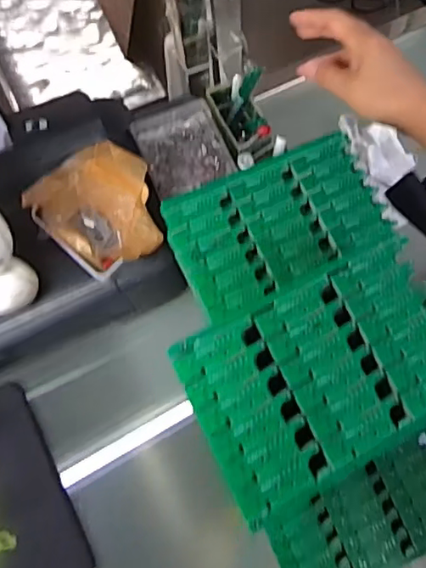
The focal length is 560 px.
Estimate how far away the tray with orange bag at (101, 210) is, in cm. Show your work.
Endpoints: (72, 155), (146, 256)
Real span ≈ 10.9 cm
Span in the image = √((146 − 72)² + (256 − 155)²) = 125 px
Distance from the camera = focal length × real span / span in the image = 560 × 10.9 / 125 = 48.8 cm
